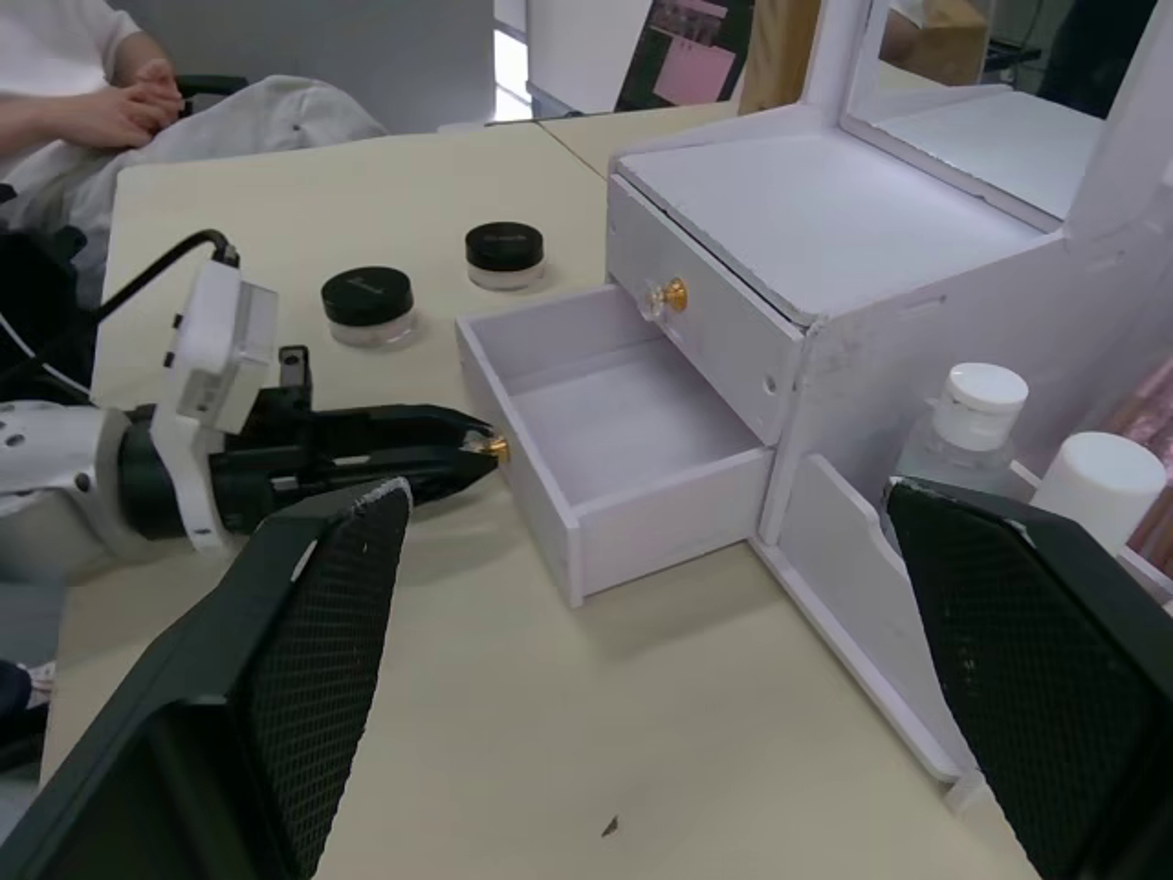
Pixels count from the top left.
1. For someone behind the camera facing the same way, is the round black-lidded compact on their left-hand side?
yes
2. Pushing it away from the image centre, which direction does the round black-lidded compact go: right or left?
left
3. To centre the white shirt at pixel (59, 44) in the photo, should the white shirt at pixel (59, 44) be slid left or right, as seen from the camera?
right
4. To centre the white shirt at pixel (59, 44) in the next shot, should the wrist yaw left or right?
left
